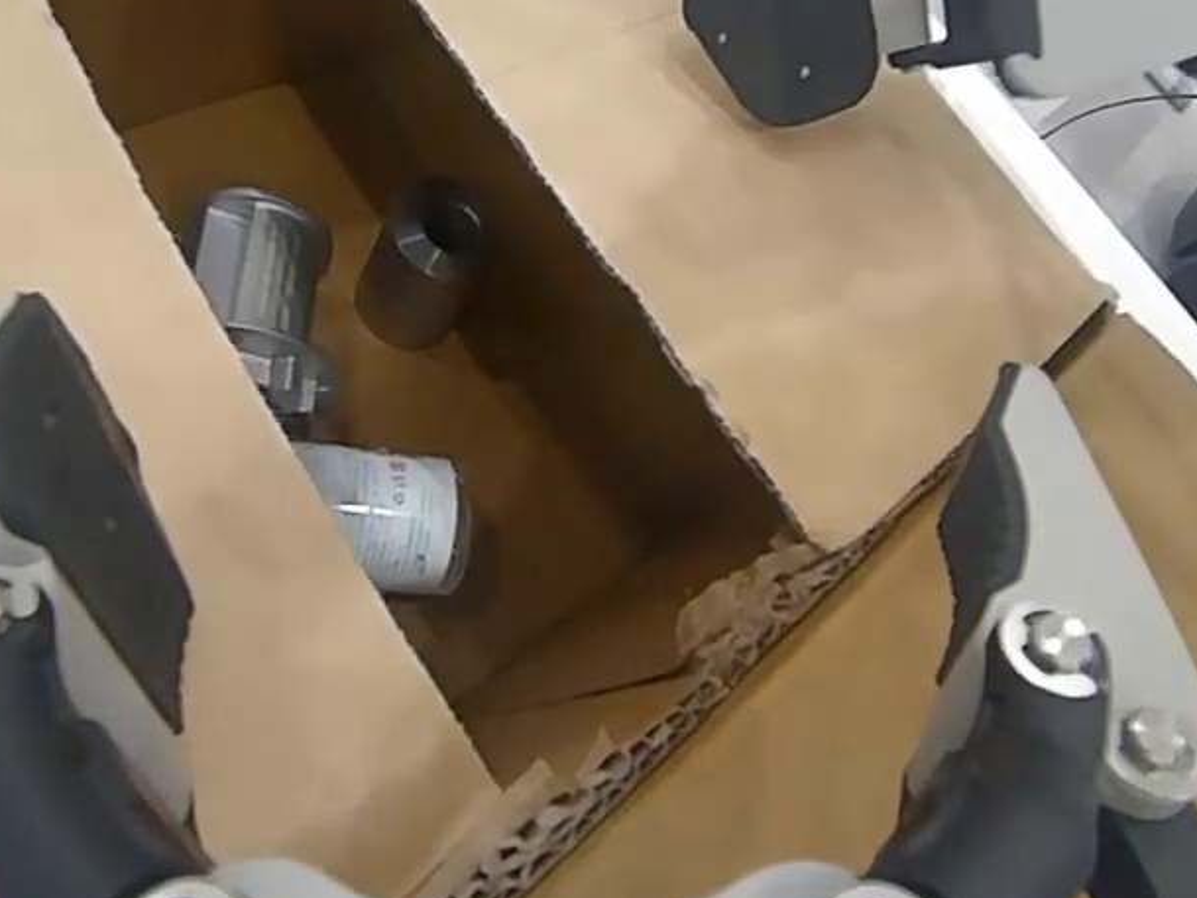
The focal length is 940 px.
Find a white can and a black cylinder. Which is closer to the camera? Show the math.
White can: at (394, 517), depth ≈ 25.2 cm
Black cylinder: at (419, 264), depth ≈ 28.6 cm
Depths: 25.2 < 28.6
Closer: white can
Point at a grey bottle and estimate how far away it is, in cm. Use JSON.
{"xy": [260, 270], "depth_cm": 27.2}
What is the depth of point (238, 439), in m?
0.143
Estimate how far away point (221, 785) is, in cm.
12.2
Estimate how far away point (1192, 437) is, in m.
0.208
